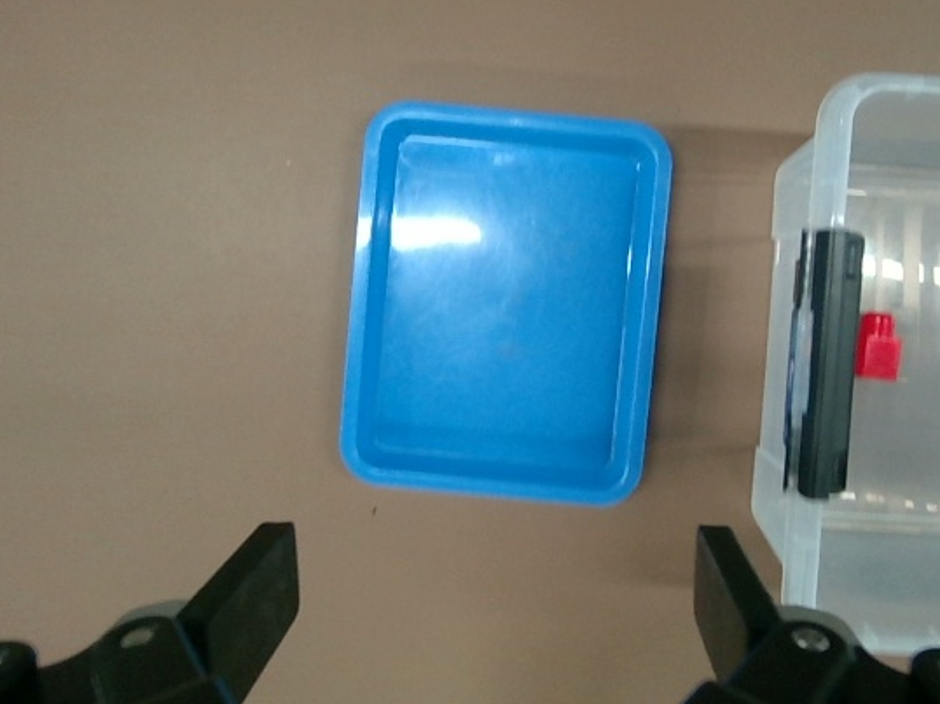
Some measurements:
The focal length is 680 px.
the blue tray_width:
10in
